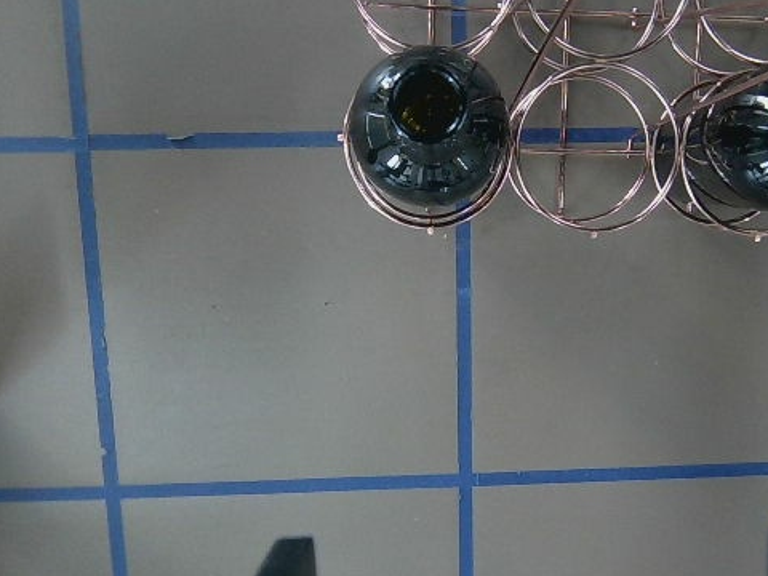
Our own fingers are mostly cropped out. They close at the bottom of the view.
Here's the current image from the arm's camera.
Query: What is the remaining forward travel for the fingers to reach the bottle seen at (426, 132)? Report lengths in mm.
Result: 85
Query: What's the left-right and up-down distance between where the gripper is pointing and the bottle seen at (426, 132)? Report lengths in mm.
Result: 30 left; 97 up
